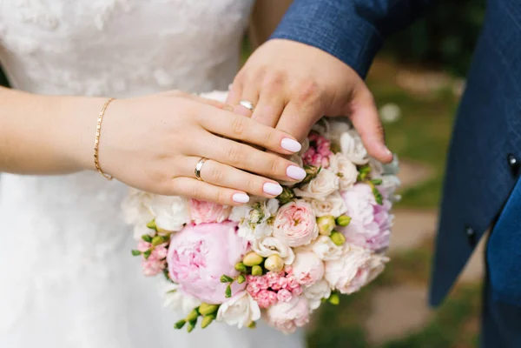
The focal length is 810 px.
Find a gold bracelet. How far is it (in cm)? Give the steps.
Pixel: (98, 140)
Edge pixels: (98, 172), (107, 100)
Apparent size = √((107 - 98)² + (172 - 100)²) = 73 px
True size ≈ 6.1 cm
Depth = focal length × true size / apparent size = 810 × 6.1 / 73 = 67.7 cm
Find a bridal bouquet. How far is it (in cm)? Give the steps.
Pixel: (272, 238)
Edge pixels: (147, 275), (397, 197)
Apparent size = √((397 - 147)² + (275 - 197)²) = 262 px
True size ≈ 22.1 cm
Depth = focal length × true size / apparent size = 810 × 22.1 / 262 = 68.3 cm
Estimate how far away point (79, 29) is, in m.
0.746
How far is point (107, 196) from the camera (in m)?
0.839
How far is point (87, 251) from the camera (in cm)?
83.3
